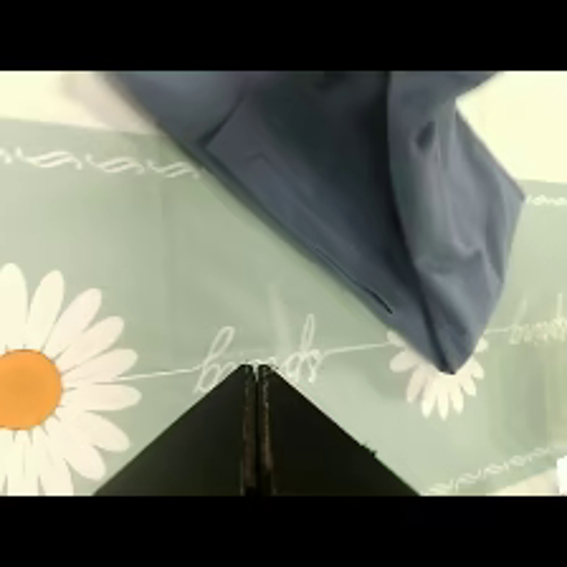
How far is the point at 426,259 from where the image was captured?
1.495 ft

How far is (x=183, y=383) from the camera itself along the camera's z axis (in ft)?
1.118

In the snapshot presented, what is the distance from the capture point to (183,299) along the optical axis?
1.133 ft

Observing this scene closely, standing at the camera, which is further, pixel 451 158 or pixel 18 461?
pixel 451 158

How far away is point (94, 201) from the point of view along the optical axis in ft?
1.046

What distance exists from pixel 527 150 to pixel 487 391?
0.231 metres

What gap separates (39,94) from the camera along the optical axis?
1.003 feet

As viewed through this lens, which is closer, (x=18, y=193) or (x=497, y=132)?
(x=18, y=193)

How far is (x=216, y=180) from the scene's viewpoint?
364mm

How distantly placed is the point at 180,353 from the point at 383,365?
16.3 cm

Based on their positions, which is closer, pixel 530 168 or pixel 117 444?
pixel 117 444

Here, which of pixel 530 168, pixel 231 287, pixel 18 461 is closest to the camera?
pixel 18 461

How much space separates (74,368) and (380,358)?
220 mm

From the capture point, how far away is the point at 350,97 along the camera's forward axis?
428mm

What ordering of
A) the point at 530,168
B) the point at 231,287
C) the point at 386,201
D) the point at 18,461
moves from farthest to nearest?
1. the point at 530,168
2. the point at 386,201
3. the point at 231,287
4. the point at 18,461

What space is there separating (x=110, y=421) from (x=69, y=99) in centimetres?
16.8

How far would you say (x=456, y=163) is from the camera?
503mm

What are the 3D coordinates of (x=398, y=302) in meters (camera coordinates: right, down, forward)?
(0.098, 0.007, 0.446)

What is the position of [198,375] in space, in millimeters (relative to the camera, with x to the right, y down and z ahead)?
(-37, 47, 347)

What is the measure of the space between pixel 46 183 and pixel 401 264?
0.259m

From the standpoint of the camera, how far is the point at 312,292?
1.316 ft

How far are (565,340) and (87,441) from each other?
47.2 cm

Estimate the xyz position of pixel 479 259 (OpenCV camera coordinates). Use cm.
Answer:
(18.0, -2.9, 51.0)
